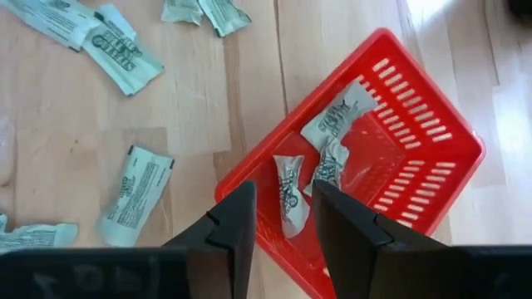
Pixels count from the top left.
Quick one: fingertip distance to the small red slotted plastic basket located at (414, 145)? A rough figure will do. 155 millimeters
